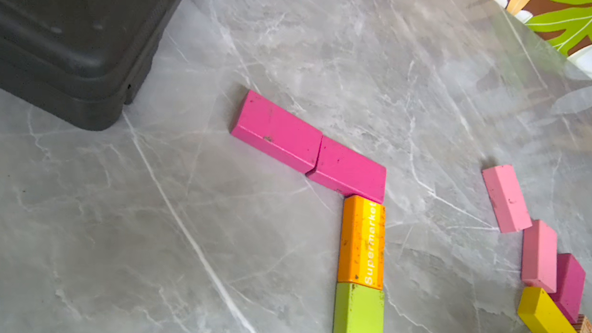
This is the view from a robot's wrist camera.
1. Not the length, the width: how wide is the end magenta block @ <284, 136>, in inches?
about 1.3 in
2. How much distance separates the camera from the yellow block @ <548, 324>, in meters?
about 0.286 m
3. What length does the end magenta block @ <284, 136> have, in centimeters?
about 5.9 cm
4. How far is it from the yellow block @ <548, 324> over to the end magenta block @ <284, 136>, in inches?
about 11.4 in
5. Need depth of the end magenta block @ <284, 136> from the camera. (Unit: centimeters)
about 21.5 cm
